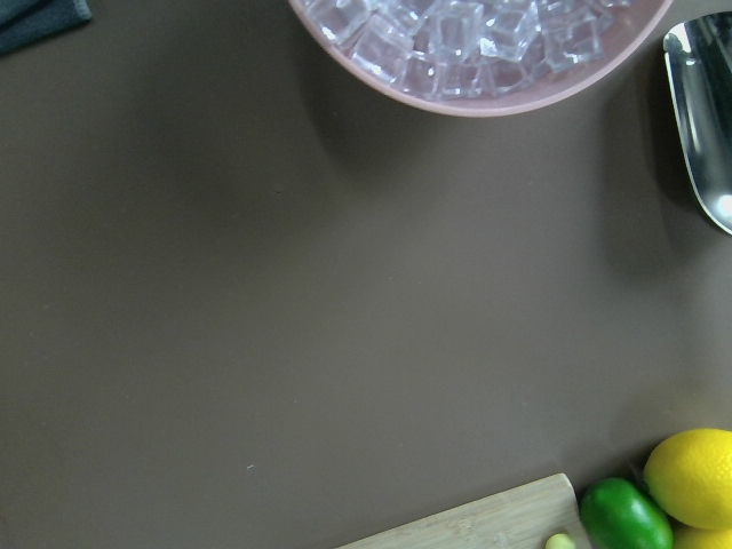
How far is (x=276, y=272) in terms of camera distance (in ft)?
1.176

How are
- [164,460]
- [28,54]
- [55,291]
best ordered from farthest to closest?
[164,460] → [55,291] → [28,54]

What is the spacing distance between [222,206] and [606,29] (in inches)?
9.61

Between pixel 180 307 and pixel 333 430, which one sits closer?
pixel 180 307

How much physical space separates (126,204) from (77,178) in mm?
34

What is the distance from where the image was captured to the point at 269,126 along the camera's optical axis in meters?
0.337

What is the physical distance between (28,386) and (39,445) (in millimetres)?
47

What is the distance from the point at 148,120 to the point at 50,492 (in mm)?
282

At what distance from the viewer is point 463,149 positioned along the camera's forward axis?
1.127 ft

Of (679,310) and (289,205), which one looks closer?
(289,205)

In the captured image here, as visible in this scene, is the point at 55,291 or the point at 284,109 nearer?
the point at 284,109

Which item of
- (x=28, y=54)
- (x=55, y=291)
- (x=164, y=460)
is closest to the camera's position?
(x=28, y=54)

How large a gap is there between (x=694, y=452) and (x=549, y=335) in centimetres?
12.4

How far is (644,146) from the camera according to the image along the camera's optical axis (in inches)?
13.66

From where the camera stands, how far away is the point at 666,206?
1.169 ft

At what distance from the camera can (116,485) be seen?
391 millimetres

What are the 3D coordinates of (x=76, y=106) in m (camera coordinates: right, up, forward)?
(-0.183, 0.104, 0.331)

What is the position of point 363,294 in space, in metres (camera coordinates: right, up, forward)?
(-0.003, -0.015, 0.364)

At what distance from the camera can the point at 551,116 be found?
34.0 centimetres

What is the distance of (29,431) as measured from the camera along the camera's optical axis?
37.9cm

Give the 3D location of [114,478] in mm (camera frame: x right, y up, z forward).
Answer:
(-186, -152, 390)

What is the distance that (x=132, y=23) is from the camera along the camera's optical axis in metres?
0.321

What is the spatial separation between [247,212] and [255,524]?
0.238 m
